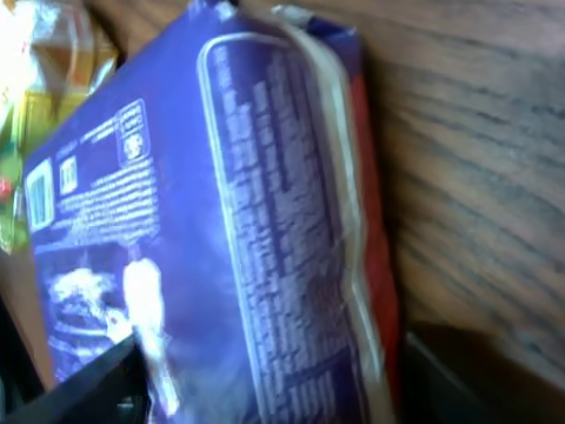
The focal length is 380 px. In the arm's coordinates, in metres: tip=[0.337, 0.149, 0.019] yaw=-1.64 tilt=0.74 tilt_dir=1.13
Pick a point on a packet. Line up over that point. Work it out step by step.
Packet: at (201, 184)
Spot straight below the gripper: (274, 350)
Error right in the picture: about 0.003 m
Error up in the picture: about 0.043 m
Picture right, in the arm's axes = (cos(yaw), sin(yaw)) = (cos(-1.64), sin(-1.64)) = (-0.069, -0.998)
Picture up, in the arm's axes = (-sin(yaw), cos(yaw)) = (0.998, -0.069)
Move = error right * picture right + error up * picture up = 0.003 * (-0.069, -0.998) + 0.043 * (0.998, -0.069) = (0.043, -0.006) m
Target = tip + move = (0.337, 0.149) + (0.043, -0.006) = (0.380, 0.143) m
Distance to move = sqrt(0.043^2 + (-0.006)^2) = 0.043 m
Lined up before the move (within 0.02 m)? 0.043 >= 0.02, so no
